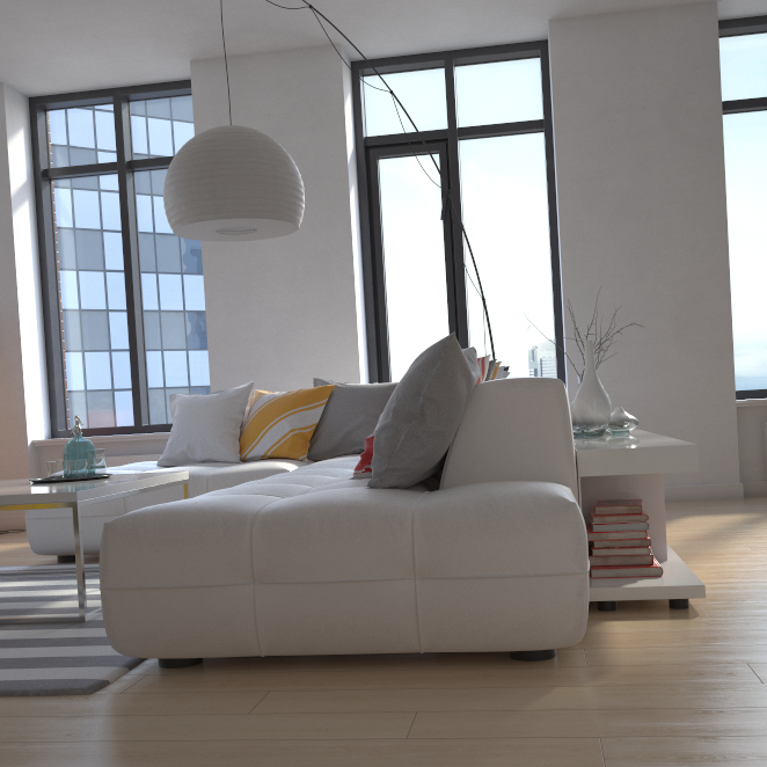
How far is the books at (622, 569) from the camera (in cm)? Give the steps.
Endpoints: (589, 568), (662, 568)
True size: about 24.1 cm
Size in pixels = 662 - 589 = 73 px
Focal length: about 1030 px
Distance from the camera = focal length * true size / size in pixels = 1030 * 24.1 / 73 = 340.0 cm
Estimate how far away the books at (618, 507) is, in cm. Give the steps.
Endpoints: (594, 508), (642, 506)
True size: about 16.3 cm
Size in pixels = sqrt((642 - 594)^2 + (508 - 506)^2) = 48 px
Distance from the camera = focal length * true size / size in pixels = 1030 * 16.3 / 48 = 349.8 cm
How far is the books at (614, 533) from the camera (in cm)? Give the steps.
Endpoints: (587, 533), (647, 531)
True size: about 19.9 cm
Size in pixels = sqrt((647 - 587)^2 + (533 - 531)^2) = 60 px
Distance from the camera = focal length * true size / size in pixels = 1030 * 19.9 / 60 = 341.6 cm
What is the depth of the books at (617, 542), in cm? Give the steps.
Endpoints: (591, 544), (651, 542)
True size: about 19.9 cm
Size in pixels = sqrt((651 - 591)^2 + (544 - 542)^2) = 60 px
Distance from the camera = focal length * true size / size in pixels = 1030 * 19.9 / 60 = 341.6 cm
